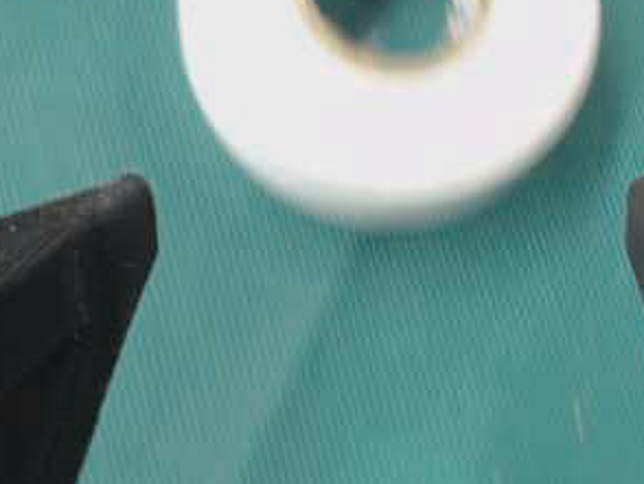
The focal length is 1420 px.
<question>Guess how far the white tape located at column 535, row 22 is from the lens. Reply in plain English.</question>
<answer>That's 10.1 in.</answer>
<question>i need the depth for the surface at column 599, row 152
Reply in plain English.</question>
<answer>Looks like 10.7 in.</answer>
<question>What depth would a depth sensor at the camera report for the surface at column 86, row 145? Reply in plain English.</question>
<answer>I'd estimate 10.3 in.</answer>
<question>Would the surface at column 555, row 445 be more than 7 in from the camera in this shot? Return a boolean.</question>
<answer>True</answer>
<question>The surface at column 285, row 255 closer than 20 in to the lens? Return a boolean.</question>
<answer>True</answer>
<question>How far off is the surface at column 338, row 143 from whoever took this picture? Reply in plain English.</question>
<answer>Around 9.7 in.</answer>
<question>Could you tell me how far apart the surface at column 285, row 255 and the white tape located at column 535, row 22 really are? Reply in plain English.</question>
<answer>They're about 2.4 in apart.</answer>
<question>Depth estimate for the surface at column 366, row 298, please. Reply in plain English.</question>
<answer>Roughly 10.2 in from the viewpoint.</answer>
